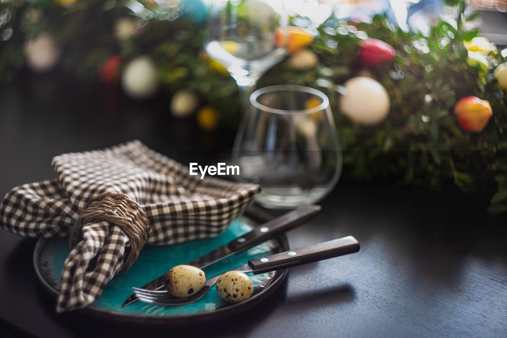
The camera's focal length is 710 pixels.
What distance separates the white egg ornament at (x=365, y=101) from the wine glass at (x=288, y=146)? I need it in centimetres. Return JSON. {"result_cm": 12.2}
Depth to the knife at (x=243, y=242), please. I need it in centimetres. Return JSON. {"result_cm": 60.6}
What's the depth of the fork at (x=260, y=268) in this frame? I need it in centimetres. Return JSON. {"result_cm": 56.7}
